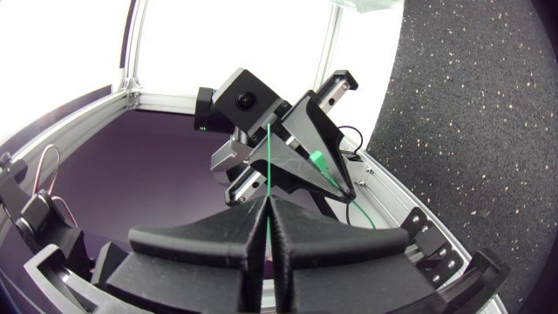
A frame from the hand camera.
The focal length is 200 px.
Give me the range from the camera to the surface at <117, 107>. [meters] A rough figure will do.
Depth: 0.52 meters.

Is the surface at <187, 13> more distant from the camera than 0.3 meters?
Yes

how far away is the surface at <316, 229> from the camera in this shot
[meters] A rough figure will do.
Somewhere near 0.05 meters.

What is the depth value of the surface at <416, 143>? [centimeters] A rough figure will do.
Its depth is about 33 centimeters.

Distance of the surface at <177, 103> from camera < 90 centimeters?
Yes

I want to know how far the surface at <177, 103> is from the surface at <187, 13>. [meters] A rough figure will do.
0.35 meters

